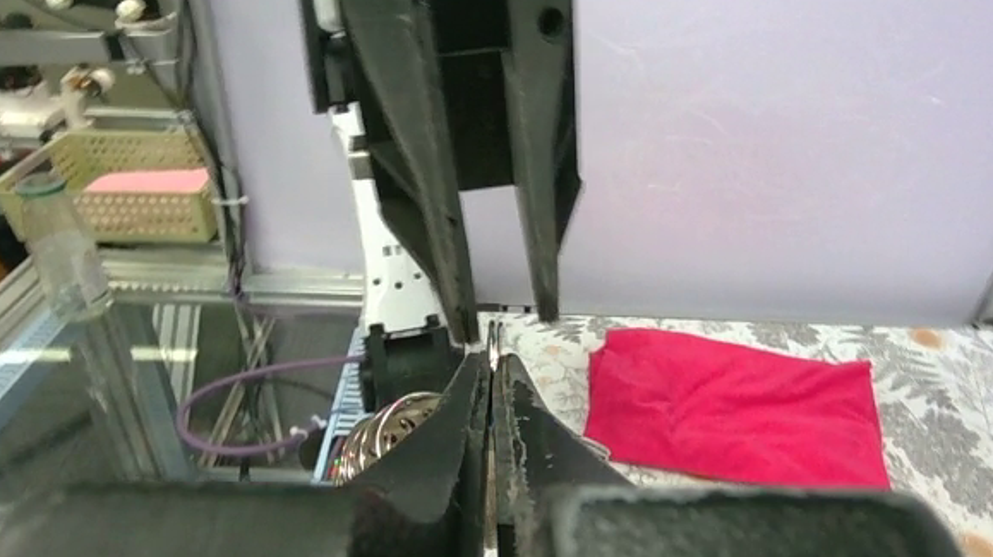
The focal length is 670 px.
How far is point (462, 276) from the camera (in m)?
0.173
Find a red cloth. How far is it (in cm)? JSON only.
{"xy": [685, 403], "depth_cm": 68.9}
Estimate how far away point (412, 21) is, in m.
0.178
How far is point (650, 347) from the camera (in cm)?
75.1
